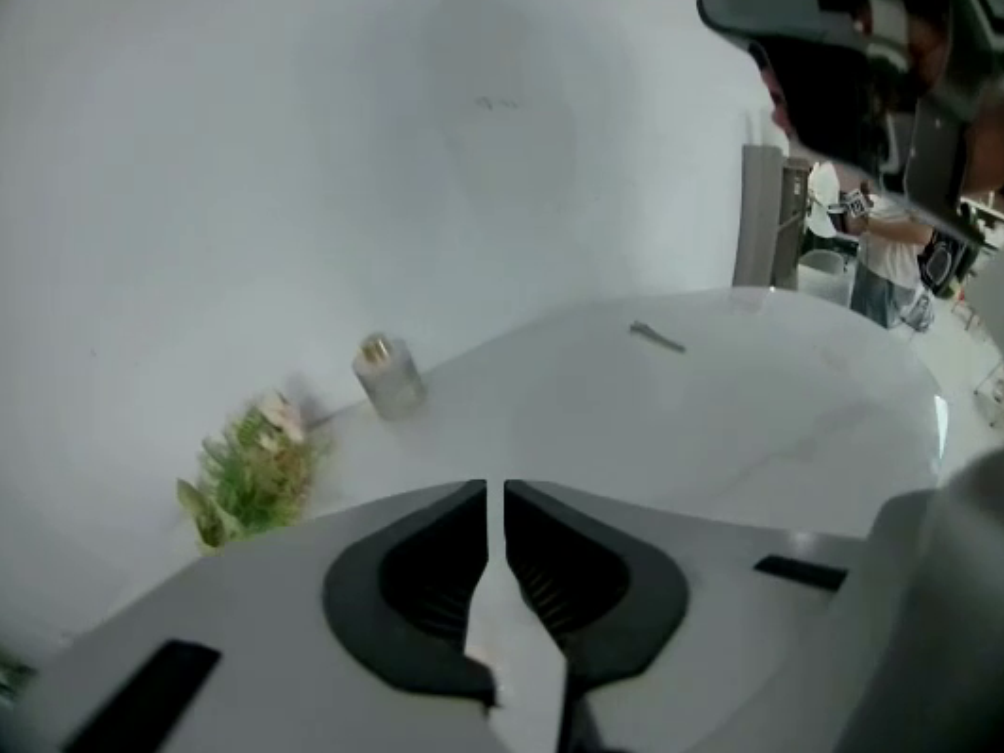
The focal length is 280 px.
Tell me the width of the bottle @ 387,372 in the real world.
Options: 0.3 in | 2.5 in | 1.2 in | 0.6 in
2.5 in
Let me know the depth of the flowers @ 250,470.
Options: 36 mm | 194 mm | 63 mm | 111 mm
194 mm
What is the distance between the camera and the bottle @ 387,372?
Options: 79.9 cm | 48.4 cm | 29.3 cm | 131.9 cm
29.3 cm
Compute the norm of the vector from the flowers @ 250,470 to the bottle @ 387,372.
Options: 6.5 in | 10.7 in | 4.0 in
6.5 in
